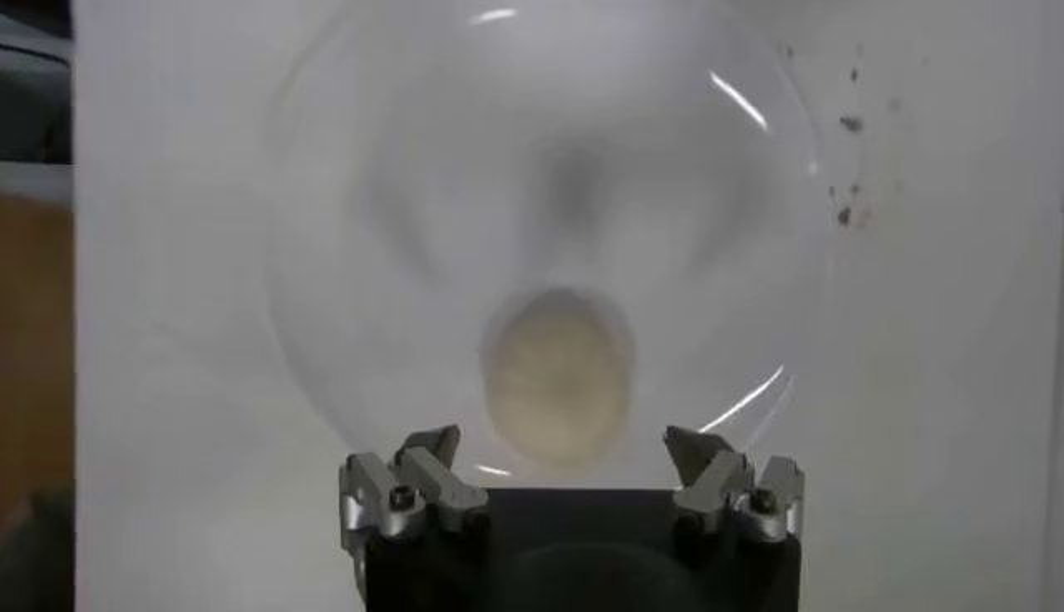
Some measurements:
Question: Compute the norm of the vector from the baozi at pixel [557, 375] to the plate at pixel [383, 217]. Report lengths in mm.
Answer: 134

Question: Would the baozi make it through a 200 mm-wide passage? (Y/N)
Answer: Y

